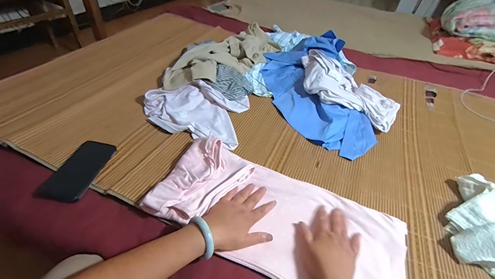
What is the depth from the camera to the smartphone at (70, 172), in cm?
55.1
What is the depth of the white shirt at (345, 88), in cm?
86.8
